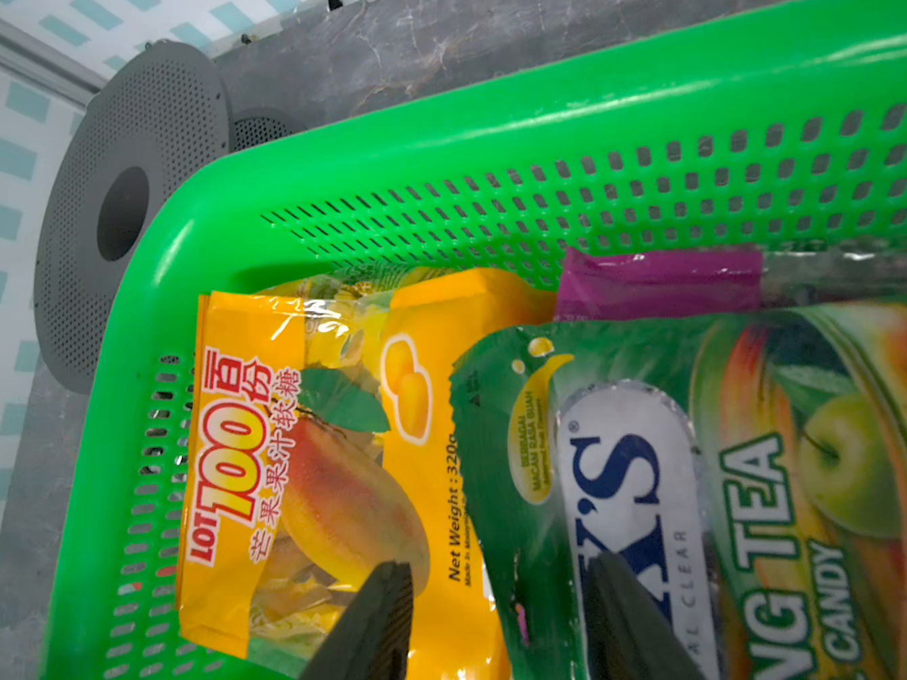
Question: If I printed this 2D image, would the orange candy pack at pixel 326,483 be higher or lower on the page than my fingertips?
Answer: Higher

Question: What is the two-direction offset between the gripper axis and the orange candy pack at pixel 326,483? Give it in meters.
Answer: 0.067 meters left / 0.036 meters down

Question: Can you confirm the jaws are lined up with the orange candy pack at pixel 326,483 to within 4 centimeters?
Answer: No

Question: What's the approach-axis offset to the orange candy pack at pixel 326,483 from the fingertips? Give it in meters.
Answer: Roughly 0.069 meters

